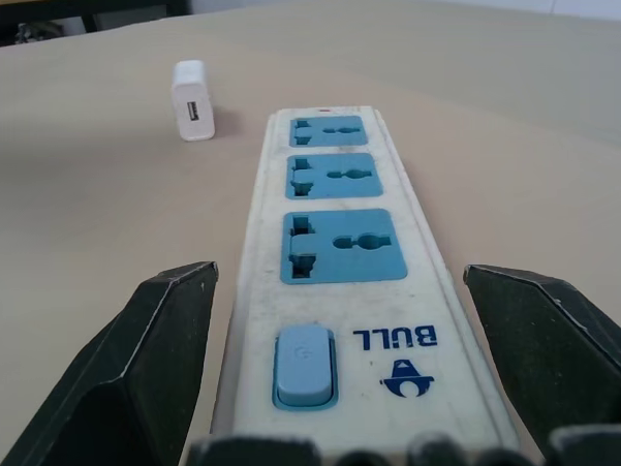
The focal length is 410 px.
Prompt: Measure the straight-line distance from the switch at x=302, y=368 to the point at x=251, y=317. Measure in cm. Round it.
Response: About 2 centimeters.

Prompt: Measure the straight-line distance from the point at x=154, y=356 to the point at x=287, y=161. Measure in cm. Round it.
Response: About 10 centimeters.

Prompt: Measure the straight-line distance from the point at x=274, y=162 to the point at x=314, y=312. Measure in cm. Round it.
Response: About 8 centimeters.

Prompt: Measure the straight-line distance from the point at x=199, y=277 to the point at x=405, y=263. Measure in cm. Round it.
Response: About 5 centimeters.

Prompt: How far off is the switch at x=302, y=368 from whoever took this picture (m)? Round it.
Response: 0.08 meters or so.

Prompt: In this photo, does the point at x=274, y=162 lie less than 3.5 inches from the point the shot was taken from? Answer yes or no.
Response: no

